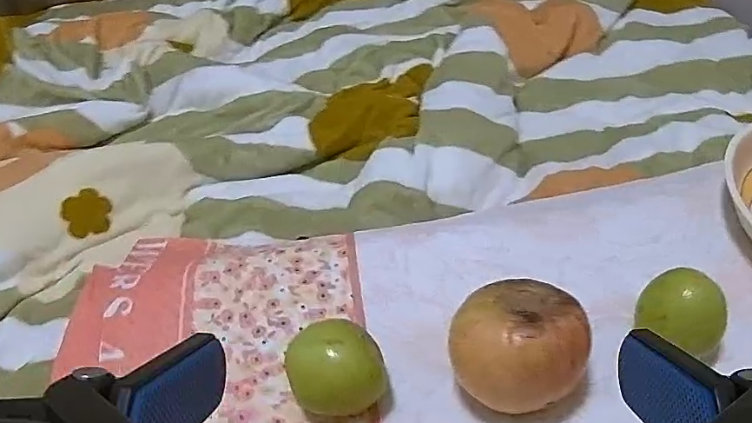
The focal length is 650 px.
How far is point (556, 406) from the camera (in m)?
0.335
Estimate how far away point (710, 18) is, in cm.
104.8
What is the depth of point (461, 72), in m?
0.868
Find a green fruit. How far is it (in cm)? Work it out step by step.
Pixel: (334, 366)
Edges: (321, 322), (349, 415)
Apparent size = √((349 - 321)² + (415 - 322)²) = 97 px
Actual size ≈ 5.0 cm
Depth = focal length · actual size / apparent size = 650 · 5.0 / 97 = 33.5 cm
